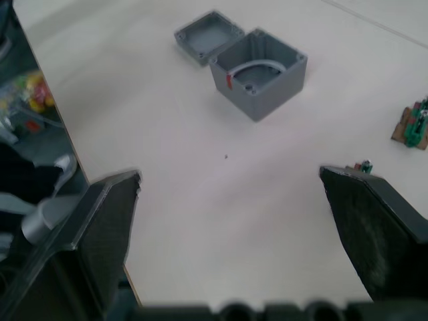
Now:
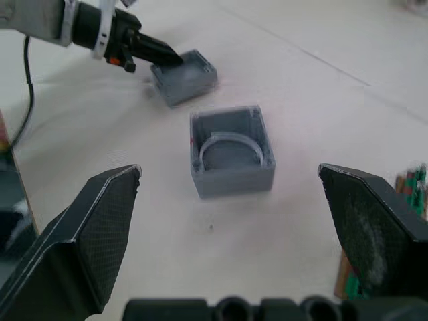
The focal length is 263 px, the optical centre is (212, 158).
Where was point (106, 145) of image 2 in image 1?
[133, 90]
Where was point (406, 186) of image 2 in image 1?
[411, 116]
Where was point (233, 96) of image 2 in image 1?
hidden
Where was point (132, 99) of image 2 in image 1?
[154, 48]
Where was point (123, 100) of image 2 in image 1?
[146, 49]
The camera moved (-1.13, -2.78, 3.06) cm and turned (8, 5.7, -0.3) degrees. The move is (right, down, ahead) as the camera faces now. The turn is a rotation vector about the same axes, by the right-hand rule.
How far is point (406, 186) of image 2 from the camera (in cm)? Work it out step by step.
In image 1: (411, 116)
Lens distortion: too large to triangulate
Depth by eye ≈ 22.4 cm
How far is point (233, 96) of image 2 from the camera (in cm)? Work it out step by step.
In image 1: hidden, so can't triangulate
Depth by eye ≈ 34.4 cm
